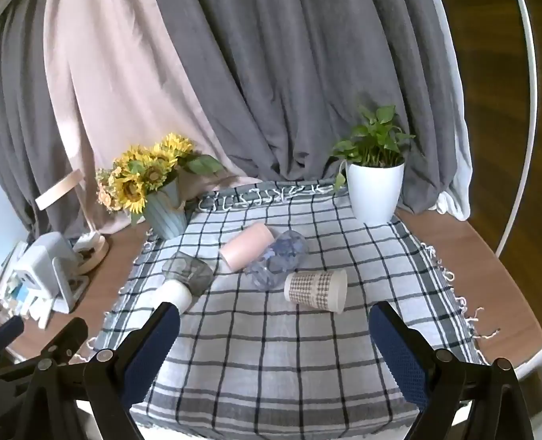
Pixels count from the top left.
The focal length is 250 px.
Can you measure the houndstooth cup seen at (316, 290) to point (306, 327) in meters? 0.066 m
What distance is there between point (343, 108) and point (170, 426) in meters? 0.792 m
Is point (292, 97) at a shallower depth than the houndstooth cup seen at (316, 290)? Reply YES or NO. NO
Is point (170, 426) or is point (459, 247) the farther one from the camera? Point (459, 247)
What's the depth of point (434, 289) in this frame in meters? 0.361 m
Could you check which is nearer to the camera, point (410, 286) or point (343, 108)? Point (410, 286)
Please report the distance between the lens and point (306, 327). Use meters. 0.363 m
How far off is point (459, 247) from point (410, 286) in meters? 0.192 m
